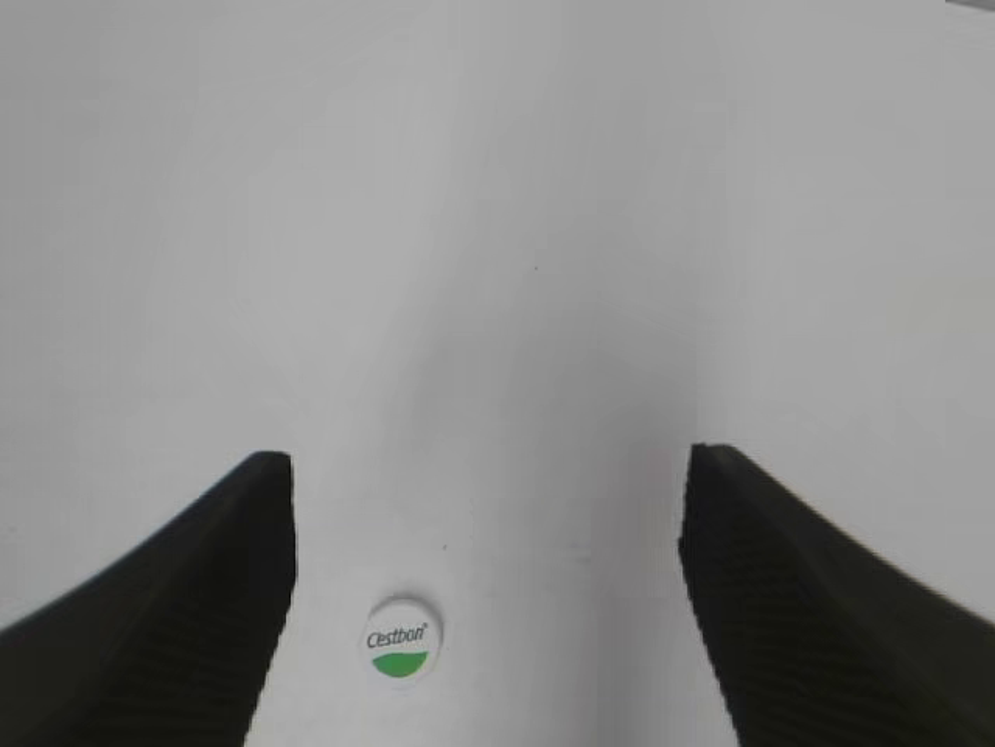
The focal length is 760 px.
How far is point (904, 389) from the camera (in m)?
0.335
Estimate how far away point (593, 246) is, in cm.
34.1
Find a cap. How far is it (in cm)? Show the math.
Location: (401, 635)
Opposite edges: (365, 623), (439, 651)
Apparent size = sqrt((439 - 365)**2 + (651 - 623)**2) = 79 px
Real size ~ 3.1 cm
Depth = focal length * real size / apparent size = 760 * 3.1 / 79 = 29.8 cm
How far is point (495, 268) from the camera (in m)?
0.336
